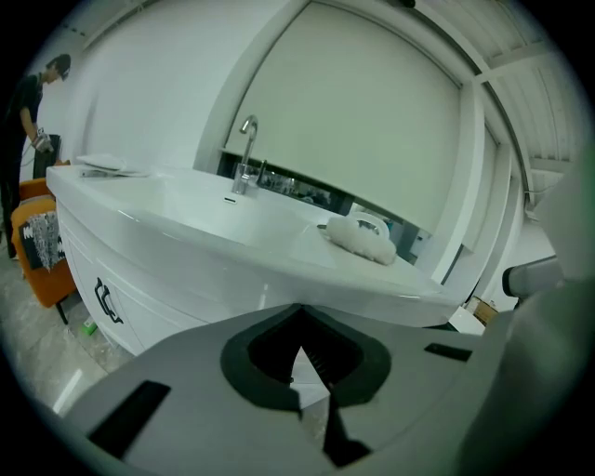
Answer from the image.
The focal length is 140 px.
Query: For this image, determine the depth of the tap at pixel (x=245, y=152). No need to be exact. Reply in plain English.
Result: The depth of the tap at pixel (x=245, y=152) is 434 millimetres.
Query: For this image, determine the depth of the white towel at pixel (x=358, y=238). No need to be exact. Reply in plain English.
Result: The depth of the white towel at pixel (x=358, y=238) is 283 millimetres.
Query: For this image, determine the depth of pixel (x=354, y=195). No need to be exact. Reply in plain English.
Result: The depth of pixel (x=354, y=195) is 752 millimetres.
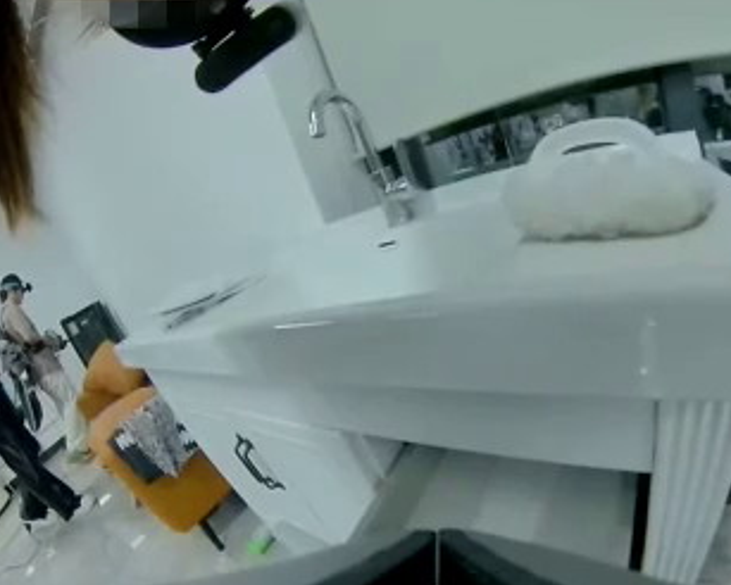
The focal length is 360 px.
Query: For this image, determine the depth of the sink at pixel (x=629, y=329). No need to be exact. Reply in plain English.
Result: The depth of the sink at pixel (x=629, y=329) is 107 millimetres.
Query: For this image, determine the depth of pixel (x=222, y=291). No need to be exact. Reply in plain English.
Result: The depth of pixel (x=222, y=291) is 798 millimetres.
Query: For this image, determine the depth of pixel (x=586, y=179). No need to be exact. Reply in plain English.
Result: The depth of pixel (x=586, y=179) is 241 millimetres.
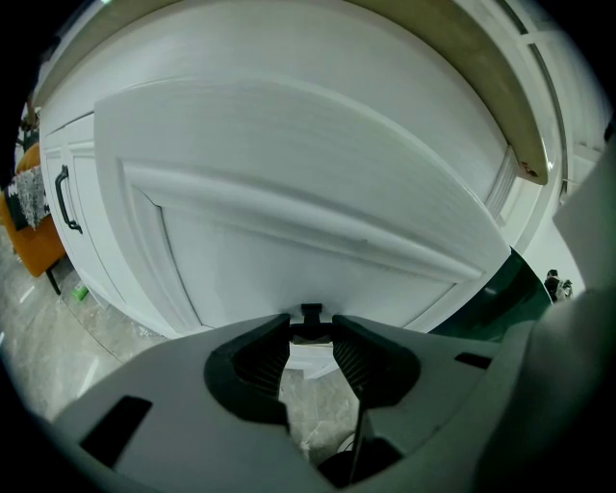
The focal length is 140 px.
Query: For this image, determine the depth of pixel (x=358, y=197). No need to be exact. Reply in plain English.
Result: The depth of pixel (x=358, y=197) is 60 millimetres.
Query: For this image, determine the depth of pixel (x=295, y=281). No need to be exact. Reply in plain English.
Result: The depth of pixel (x=295, y=281) is 91 millimetres.
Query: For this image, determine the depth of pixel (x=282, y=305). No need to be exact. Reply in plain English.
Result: The depth of pixel (x=282, y=305) is 101 millimetres.
